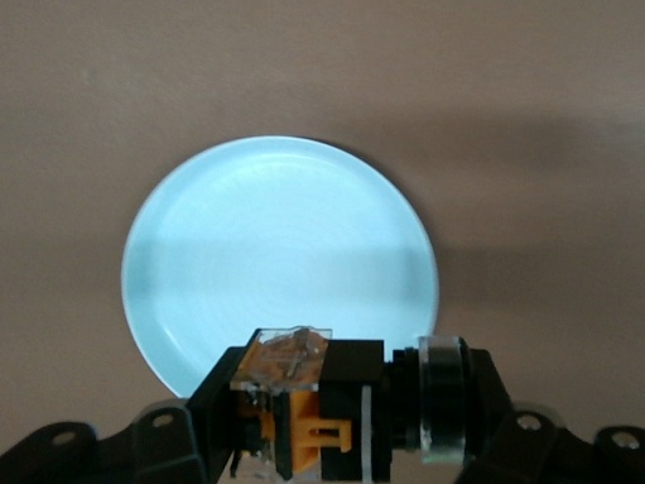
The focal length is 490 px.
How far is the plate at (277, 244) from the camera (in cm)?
28.9
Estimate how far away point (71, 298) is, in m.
0.307
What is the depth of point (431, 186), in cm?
30.1
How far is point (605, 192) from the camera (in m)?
0.304
